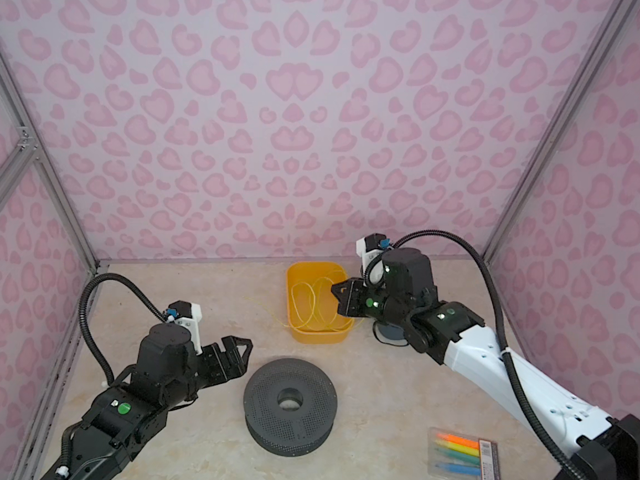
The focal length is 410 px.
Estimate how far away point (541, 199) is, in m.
1.032
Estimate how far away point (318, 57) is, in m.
0.849
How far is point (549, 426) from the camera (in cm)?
45.6
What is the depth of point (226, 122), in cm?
95.1
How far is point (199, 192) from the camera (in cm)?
108.8
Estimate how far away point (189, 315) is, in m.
0.677
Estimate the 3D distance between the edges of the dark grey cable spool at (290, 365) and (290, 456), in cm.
19.0
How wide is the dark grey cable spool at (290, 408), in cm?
19.5
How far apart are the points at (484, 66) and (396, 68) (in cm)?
17.9
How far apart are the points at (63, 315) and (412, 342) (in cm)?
93.2
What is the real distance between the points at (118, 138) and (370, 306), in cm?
71.3
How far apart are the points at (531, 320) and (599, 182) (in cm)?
37.6
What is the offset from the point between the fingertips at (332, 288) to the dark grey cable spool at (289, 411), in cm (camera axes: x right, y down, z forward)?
-8.0, 25.6, 5.5
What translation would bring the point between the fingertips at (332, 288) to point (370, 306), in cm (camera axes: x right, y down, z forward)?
4.5, 3.3, -11.8
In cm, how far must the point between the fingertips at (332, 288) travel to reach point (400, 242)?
16.4
